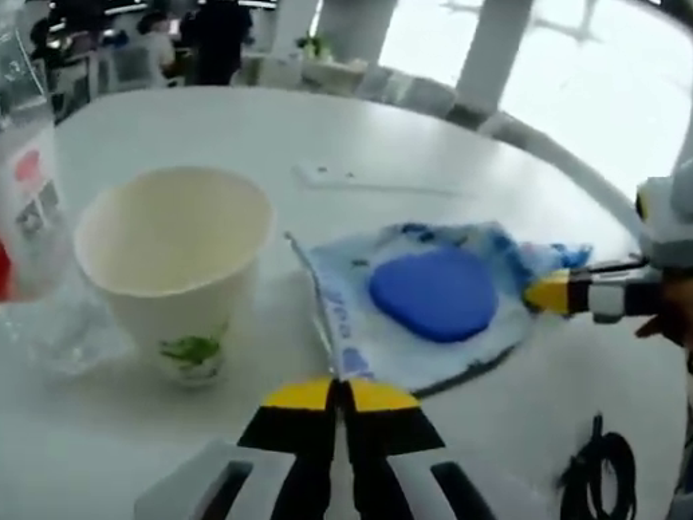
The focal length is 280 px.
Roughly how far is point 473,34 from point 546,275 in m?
3.29

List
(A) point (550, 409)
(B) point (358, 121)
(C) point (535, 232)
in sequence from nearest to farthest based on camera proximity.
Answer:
1. (A) point (550, 409)
2. (C) point (535, 232)
3. (B) point (358, 121)

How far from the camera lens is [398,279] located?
7.25 inches

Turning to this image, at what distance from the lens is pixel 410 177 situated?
36.9cm

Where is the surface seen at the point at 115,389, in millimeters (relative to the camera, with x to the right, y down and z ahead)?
(-109, 62, 91)

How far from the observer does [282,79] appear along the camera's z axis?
235.4 cm

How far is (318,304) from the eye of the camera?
0.15 meters

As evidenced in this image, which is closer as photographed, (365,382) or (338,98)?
(365,382)

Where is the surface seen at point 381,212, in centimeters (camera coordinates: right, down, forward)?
(3.4, -4.6, 27.3)

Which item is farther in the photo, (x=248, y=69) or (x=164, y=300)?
(x=248, y=69)

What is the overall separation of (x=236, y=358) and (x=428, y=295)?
4.79 inches

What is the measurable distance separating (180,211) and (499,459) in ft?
0.66

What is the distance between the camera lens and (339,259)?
189 mm

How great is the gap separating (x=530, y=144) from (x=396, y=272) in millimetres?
2572

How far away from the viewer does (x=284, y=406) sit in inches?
3.40

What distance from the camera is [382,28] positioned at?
10.910ft

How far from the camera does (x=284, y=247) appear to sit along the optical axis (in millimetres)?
199
